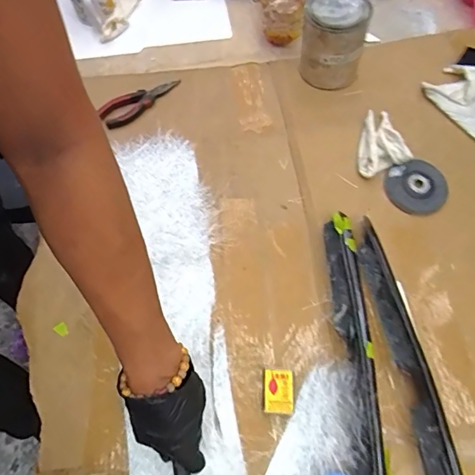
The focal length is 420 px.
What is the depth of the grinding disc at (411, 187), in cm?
65.4
